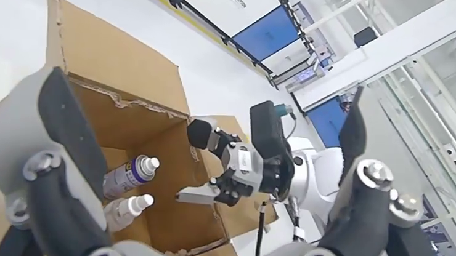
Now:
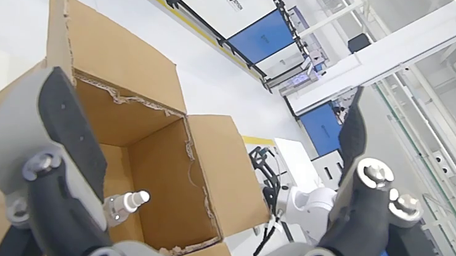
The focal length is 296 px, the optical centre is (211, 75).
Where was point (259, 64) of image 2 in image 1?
[264, 61]
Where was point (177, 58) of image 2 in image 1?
[180, 59]
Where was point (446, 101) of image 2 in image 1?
[455, 92]
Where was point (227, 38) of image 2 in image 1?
[231, 36]
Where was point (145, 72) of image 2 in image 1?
[147, 75]
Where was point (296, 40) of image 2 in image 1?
[301, 36]
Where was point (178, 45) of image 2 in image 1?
[182, 45]
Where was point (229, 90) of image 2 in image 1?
[235, 88]
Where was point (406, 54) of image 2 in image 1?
[413, 46]
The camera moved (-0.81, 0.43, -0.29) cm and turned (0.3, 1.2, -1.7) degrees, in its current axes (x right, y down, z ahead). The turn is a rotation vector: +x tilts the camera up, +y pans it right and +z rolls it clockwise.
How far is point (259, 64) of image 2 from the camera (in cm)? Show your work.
Same point in image 1: (264, 61)
Lens distortion: small
Without the rotation = (264, 61) rotated by (-0.3, -1.2, 1.7) degrees = (258, 64)
Shift in x = 258 − 259 = -1 px, too small to triangulate
Depth by eye ≈ 526.5 cm
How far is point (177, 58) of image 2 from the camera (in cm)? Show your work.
Same point in image 1: (180, 59)
Lens distortion: small
Without the rotation = (180, 59) rotated by (-0.3, -1.2, 1.7) degrees = (174, 60)
Shift in x = 174 − 177 = -3 px, too small to triangulate
Depth by eye ≈ 282.2 cm
